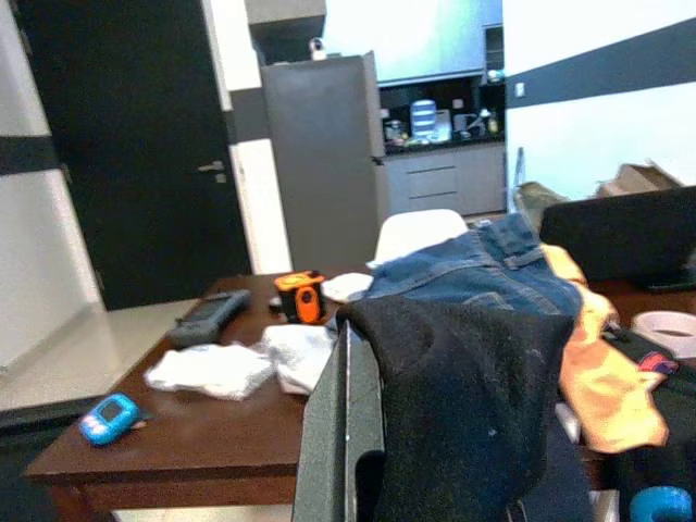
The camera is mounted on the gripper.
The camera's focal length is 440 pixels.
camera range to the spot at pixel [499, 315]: 10 centimeters
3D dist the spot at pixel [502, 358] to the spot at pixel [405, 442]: 3 centimeters
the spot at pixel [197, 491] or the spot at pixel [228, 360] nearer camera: the spot at pixel [197, 491]
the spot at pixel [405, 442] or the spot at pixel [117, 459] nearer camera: the spot at pixel [405, 442]
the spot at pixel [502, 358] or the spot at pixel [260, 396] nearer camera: the spot at pixel [502, 358]
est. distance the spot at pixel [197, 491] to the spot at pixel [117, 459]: 11 centimeters
